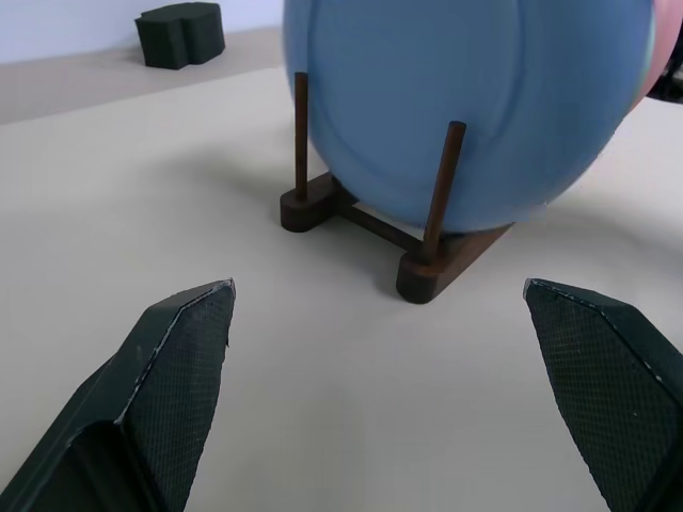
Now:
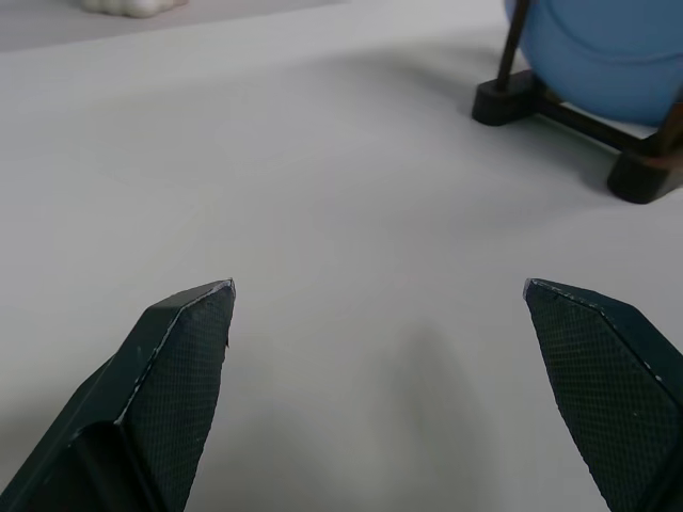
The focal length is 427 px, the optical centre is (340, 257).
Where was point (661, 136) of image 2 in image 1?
[426, 247]
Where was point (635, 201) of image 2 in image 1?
[419, 302]
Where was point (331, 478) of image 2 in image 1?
out of view
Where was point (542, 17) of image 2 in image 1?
[320, 141]
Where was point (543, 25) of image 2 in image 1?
[323, 147]
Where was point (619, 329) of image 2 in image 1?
on the gripper
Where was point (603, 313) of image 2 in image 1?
on the gripper
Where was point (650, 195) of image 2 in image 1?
[428, 296]
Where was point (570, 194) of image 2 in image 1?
[365, 304]
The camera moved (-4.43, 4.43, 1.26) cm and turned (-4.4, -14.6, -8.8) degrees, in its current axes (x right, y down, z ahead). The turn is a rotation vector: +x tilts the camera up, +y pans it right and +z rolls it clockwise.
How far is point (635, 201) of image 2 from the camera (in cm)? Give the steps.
Match in image 1: (419, 302)
Lens distortion: small
Without the rotation = (419, 302) rotated by (4.4, 14.6, 8.8) degrees = (532, 293)
Shift in x = 532 - 635 = -103 px
Pixels from centre = 532 - 340 = 192 px
Depth = (focal length × move right - pixels from centre × move ahead) / shift = (427 × (-4.43) - 192 × 1.26) / (-103) = (-1891.61 - 241.92) / (-103) = -2133.53 / (-103) = 20.7 cm
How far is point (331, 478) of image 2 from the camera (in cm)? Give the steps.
Match in image 1: out of view, so can't triangulate
Depth ≈ 10.0 cm
